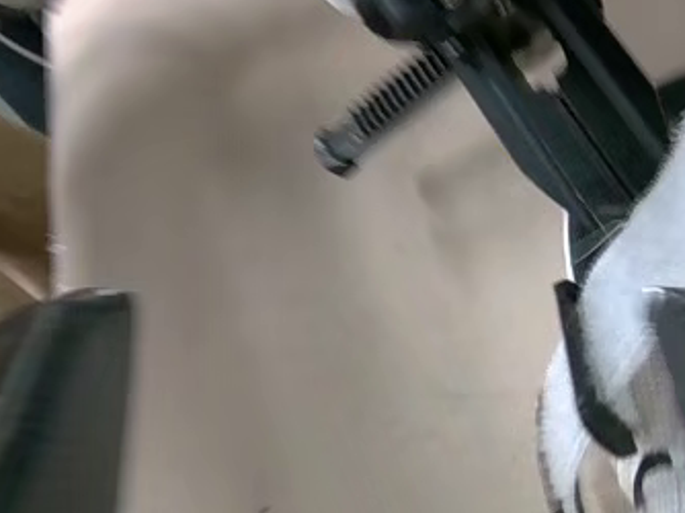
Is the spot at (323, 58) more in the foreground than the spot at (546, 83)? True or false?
False.

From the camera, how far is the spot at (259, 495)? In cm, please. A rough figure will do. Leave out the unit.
22

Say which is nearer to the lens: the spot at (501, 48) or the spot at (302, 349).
spot at (501, 48)

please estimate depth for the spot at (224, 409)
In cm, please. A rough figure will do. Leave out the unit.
24

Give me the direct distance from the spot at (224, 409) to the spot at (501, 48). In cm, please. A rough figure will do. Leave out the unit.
13

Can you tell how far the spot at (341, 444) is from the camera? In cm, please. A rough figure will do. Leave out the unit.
21

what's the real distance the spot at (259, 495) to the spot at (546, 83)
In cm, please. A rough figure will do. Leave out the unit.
13

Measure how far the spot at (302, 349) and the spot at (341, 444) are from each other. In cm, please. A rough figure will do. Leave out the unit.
3

